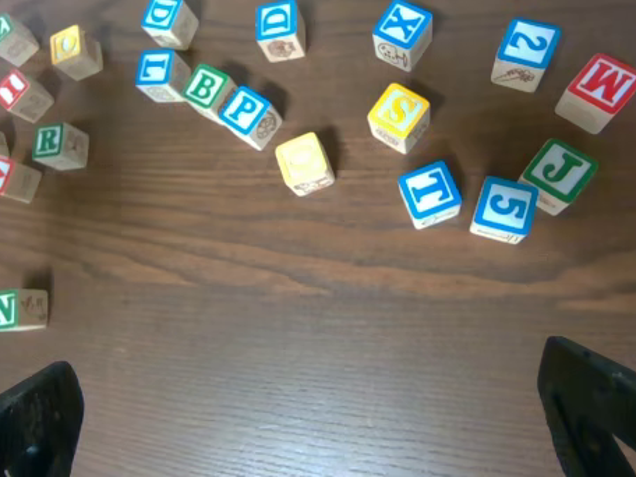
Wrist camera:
In this gripper camera view, is the pale-yellow-topped cube seen at (304, 165) narrow enough to fit between fingers that open to 7 centimeters? Answer in JSON.
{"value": true}
Suppose the fingers open to 1 centimeter. Is the blue-framed cube seen at (431, 197) narrow enough to slip between them? Answer in JSON.
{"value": false}
Toward the blue-framed cube seen at (431, 197): must the pale-yellow-topped cube seen at (304, 165) shift left or right in the frame? Answer in JSON.
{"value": "right"}
